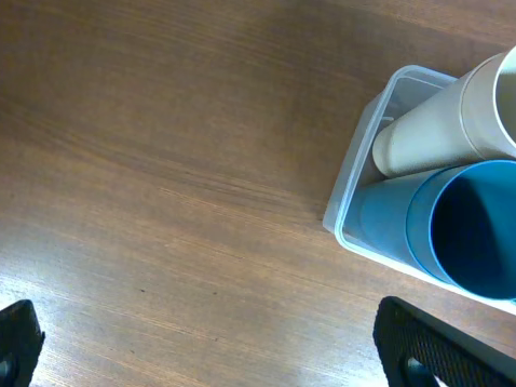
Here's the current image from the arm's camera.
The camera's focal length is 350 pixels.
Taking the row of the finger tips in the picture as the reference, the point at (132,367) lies below it.
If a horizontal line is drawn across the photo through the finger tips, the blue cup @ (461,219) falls above it.
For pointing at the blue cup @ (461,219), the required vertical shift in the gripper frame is down.
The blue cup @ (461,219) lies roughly 312 mm from the fingertips.
